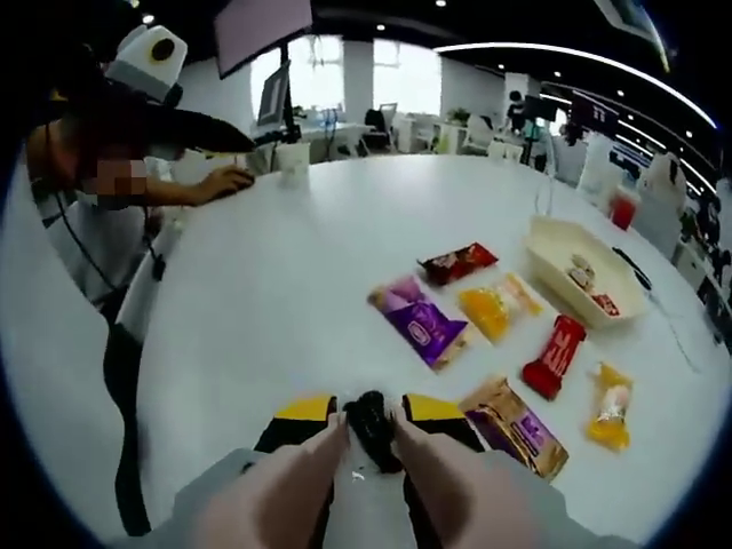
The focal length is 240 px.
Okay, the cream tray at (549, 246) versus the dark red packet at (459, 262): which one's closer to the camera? The dark red packet, I think.
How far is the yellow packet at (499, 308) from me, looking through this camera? 0.173 metres or so.
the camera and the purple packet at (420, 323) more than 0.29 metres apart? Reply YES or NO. NO
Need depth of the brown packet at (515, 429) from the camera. About 0.101 metres from the camera.
